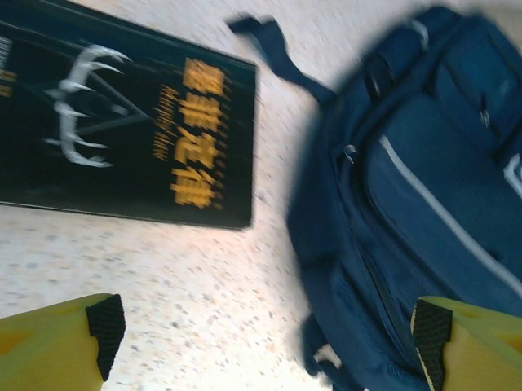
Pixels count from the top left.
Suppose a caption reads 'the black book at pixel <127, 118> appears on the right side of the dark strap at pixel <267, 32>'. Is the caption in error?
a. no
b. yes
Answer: b
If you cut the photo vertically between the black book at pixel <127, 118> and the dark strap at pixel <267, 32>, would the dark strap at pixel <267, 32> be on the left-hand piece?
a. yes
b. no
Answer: b
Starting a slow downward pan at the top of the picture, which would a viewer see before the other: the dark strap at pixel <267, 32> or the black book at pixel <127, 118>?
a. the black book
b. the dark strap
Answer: b
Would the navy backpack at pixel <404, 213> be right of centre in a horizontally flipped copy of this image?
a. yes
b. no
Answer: b
